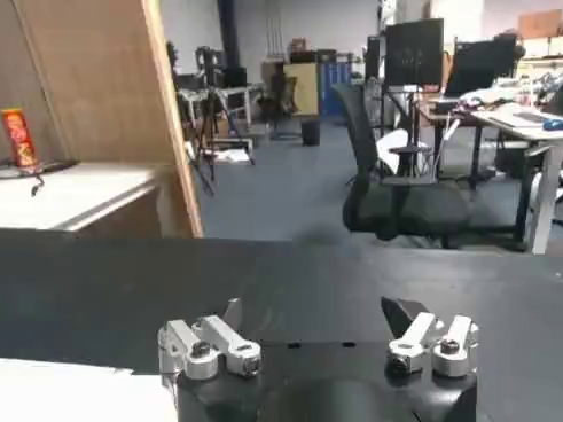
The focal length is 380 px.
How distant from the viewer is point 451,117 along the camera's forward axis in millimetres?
1988

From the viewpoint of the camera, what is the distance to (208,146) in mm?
5063

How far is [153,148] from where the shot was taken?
161.1 centimetres

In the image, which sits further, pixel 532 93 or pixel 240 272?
pixel 532 93

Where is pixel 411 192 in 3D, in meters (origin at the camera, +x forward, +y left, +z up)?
(1.628, -0.572, 0.083)

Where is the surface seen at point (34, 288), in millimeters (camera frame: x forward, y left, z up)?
(570, 371, -117)

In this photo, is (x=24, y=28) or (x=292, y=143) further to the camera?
(x=292, y=143)

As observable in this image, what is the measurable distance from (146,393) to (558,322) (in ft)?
1.435

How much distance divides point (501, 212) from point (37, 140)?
287.5 cm

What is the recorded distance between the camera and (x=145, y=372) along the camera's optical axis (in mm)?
384

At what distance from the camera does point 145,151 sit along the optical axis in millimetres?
1618

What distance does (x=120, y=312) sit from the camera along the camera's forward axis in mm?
493

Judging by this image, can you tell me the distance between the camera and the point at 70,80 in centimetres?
153.1

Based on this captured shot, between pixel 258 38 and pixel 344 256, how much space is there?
745.2cm

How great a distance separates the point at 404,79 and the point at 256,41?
5728 mm

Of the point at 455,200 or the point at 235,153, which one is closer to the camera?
the point at 455,200

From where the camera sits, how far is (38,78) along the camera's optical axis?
1.540 meters
